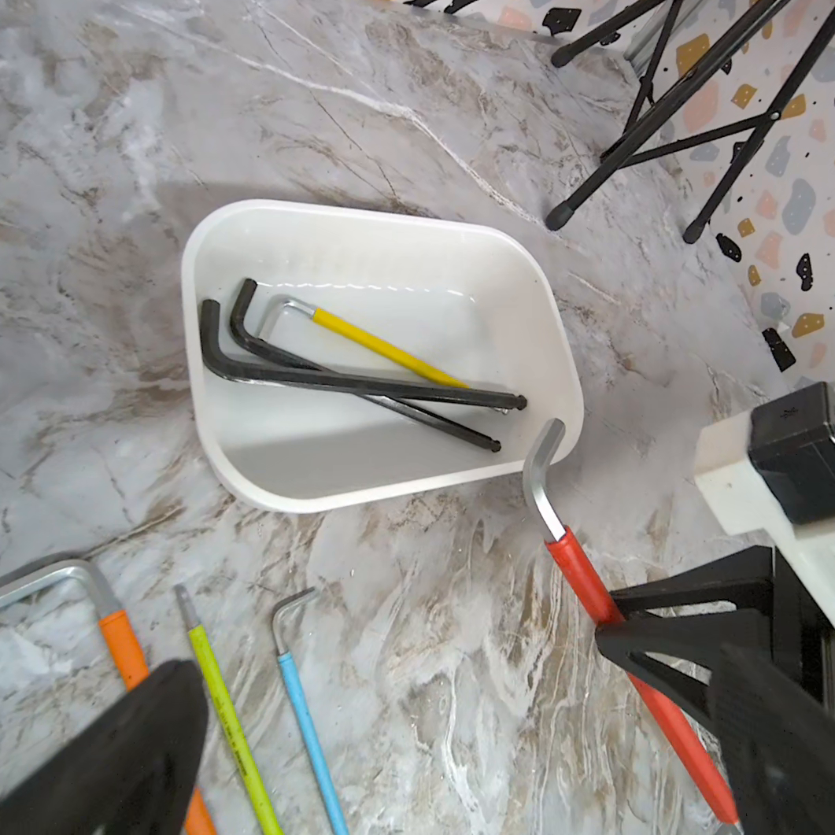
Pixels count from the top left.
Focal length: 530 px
Please estimate the fingertips' distance from the yellow key near 382,345. Report lengths in cm. Number only. 28.2
